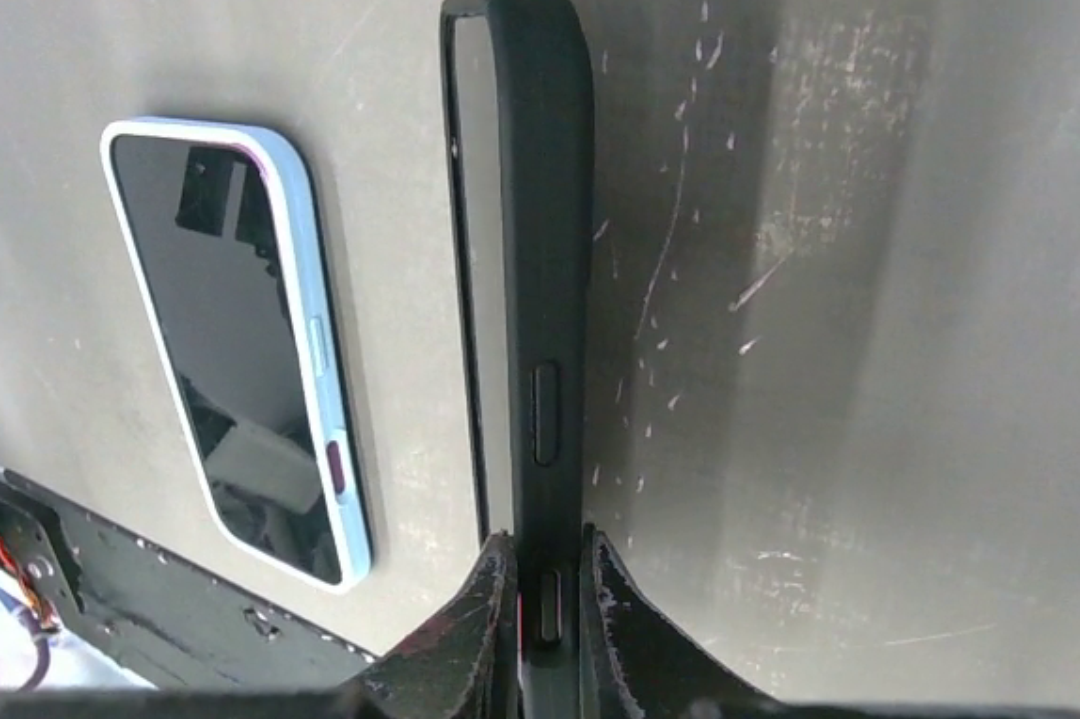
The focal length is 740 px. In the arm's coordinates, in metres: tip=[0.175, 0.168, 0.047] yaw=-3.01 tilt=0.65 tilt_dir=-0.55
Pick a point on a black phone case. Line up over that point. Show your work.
Black phone case: at (540, 51)
Spot straight below the gripper: (642, 463)
Offset right in the picture ≈ -0.002 m
Offset up in the picture ≈ 0.089 m
Picture right, in the arm's axes = (cos(yaw), sin(yaw)) = (cos(-3.01), sin(-3.01)) = (-0.991, -0.131)
Picture up, in the arm's axes = (-sin(yaw), cos(yaw)) = (0.131, -0.991)
Move = offset right · picture right + offset up · picture up = -0.002 · (-0.991, -0.131) + 0.089 · (0.131, -0.991) = (0.014, -0.088) m
Goal = tip + move = (0.175, 0.168) + (0.014, -0.088) = (0.189, 0.080) m
Distance to move = √(0.014² + (-0.088)²) = 0.089 m
Lined up before moving (within 0.02 m)? 0.089 ≥ 0.02, so no
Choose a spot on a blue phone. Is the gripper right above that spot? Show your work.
Blue phone: at (209, 194)
Spot straight below the gripper: (642, 463)
Offset right in the picture ≈ -0.125 m
Offset up in the picture ≈ 0.055 m
Picture right, in the arm's axes = (cos(yaw), sin(yaw)) = (cos(-3.01), sin(-3.01)) = (-0.991, -0.131)
Picture up, in the arm's axes = (-sin(yaw), cos(yaw)) = (0.131, -0.991)
Move = offset right · picture right + offset up · picture up = -0.125 · (-0.991, -0.131) + 0.055 · (0.131, -0.991) = (0.131, -0.038) m
Goal = tip + move = (0.175, 0.168) + (0.131, -0.038) = (0.306, 0.130) m
Distance to move = √(0.131² + (-0.038)²) = 0.136 m
Lined up (within 0.02 m)? 0.136 ≥ 0.02, so no
